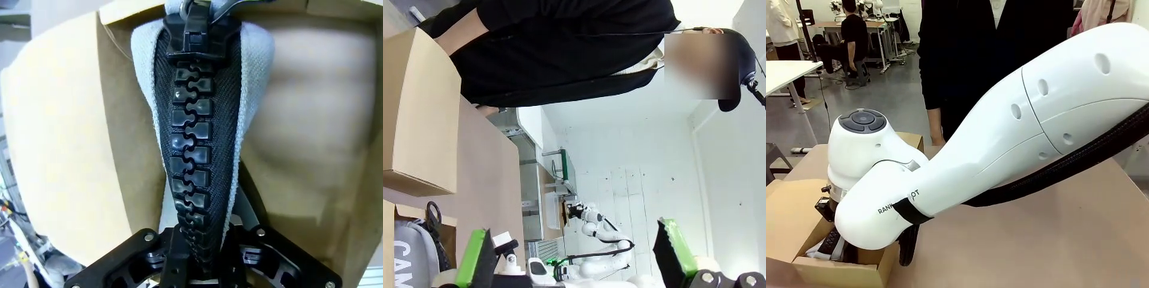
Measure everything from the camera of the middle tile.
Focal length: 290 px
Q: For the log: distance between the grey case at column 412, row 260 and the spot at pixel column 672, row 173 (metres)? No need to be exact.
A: 3.5 meters
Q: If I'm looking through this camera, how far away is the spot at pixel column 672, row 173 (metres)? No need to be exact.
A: 3.5 meters
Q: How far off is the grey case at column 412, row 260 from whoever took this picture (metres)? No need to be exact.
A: 0.3 meters
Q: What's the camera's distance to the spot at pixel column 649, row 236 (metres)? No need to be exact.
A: 3.2 meters
